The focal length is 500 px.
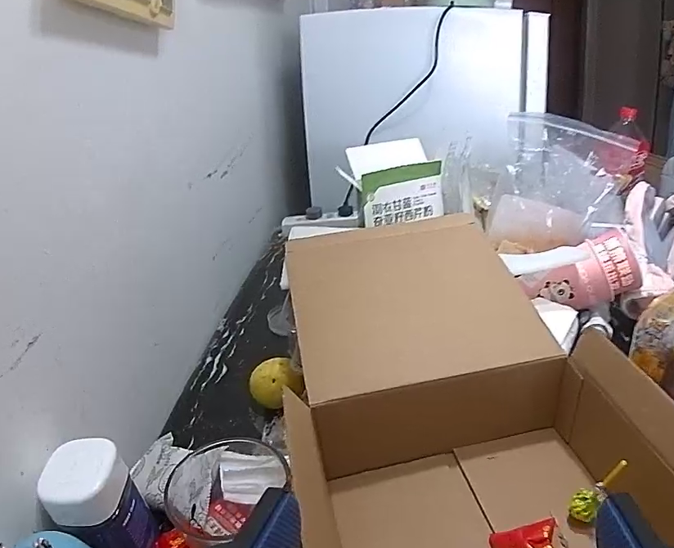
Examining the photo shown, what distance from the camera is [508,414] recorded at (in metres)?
0.426

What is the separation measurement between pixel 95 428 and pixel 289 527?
38.1 cm

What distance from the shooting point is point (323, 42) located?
964mm

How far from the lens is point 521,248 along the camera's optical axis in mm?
672

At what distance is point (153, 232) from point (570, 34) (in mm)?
3735

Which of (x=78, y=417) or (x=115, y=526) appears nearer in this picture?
(x=115, y=526)

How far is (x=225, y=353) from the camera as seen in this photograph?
649 millimetres

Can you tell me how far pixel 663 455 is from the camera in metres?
0.281

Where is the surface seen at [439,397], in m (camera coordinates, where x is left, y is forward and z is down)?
(-0.085, 0.406, 0.104)

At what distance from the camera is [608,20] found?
287.7 cm

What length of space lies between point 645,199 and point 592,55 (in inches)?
127.85

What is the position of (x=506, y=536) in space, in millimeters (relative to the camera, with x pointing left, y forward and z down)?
(-123, 323, 196)

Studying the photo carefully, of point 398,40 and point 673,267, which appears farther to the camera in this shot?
point 398,40

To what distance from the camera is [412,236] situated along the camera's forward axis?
576mm

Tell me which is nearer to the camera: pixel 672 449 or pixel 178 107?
pixel 672 449

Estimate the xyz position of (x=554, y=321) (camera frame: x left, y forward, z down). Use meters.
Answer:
(-0.241, 0.520, 0.048)

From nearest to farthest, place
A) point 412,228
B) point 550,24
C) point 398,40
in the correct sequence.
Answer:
point 412,228
point 398,40
point 550,24

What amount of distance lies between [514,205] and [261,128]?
554 mm

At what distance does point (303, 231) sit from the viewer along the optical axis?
2.064 ft

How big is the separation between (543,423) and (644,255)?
321mm

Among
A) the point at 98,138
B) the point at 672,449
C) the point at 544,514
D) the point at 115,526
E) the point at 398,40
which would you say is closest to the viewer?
the point at 672,449

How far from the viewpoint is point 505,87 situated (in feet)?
3.159

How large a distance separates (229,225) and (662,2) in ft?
9.862
